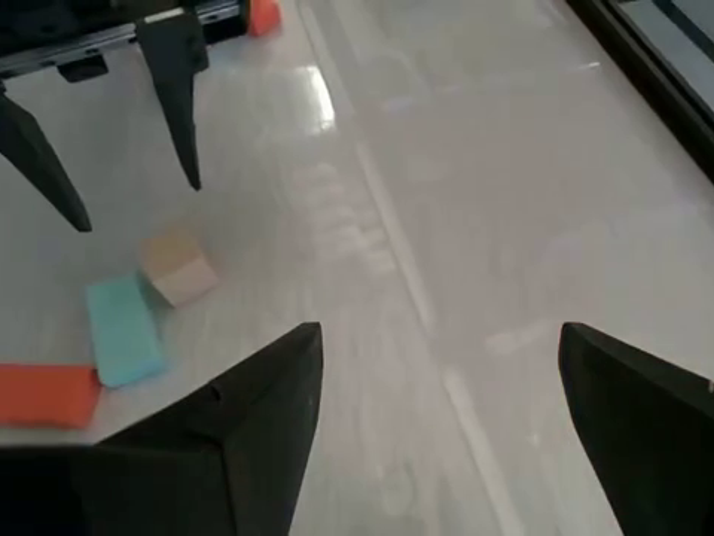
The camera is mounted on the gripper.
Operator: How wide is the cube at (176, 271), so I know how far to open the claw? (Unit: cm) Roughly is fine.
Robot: Looks like 3cm.
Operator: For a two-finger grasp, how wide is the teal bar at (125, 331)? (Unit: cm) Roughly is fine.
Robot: That'd be about 3cm.
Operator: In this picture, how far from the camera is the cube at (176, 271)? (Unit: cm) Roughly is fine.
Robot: About 27cm.
